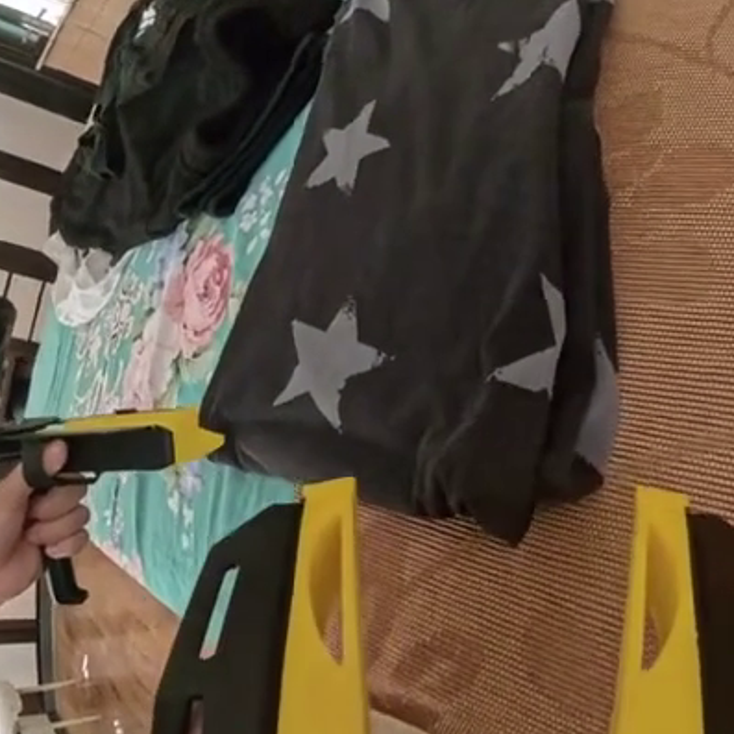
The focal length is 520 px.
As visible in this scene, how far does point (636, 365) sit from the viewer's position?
0.707 ft

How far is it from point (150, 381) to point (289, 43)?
0.40 meters

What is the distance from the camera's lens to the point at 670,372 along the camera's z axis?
203 mm

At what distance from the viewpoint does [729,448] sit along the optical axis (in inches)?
6.88

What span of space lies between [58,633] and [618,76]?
4081 mm

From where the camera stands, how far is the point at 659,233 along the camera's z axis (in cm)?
22.7

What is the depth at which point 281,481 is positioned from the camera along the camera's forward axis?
1.190ft

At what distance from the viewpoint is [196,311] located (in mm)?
549

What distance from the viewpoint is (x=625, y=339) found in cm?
22.3

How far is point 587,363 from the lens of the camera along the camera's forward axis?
0.22 m

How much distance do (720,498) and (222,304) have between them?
1.496 ft

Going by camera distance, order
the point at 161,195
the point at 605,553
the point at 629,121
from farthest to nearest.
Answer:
the point at 161,195, the point at 629,121, the point at 605,553

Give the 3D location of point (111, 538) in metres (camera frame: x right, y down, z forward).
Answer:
(-0.331, 0.196, 0.604)

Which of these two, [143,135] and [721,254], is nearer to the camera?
[721,254]

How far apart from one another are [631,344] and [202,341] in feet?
1.36

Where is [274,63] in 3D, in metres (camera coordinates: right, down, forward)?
(-0.109, -0.323, 0.522)

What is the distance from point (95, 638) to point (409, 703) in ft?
9.68

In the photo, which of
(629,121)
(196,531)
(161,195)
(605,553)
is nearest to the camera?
(605,553)

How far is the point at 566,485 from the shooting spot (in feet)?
0.68

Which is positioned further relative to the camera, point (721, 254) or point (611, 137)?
point (611, 137)

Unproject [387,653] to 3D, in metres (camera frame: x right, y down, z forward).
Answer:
(0.006, 0.155, 0.256)

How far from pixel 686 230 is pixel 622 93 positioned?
0.11 metres

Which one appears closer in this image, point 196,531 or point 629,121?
point 629,121
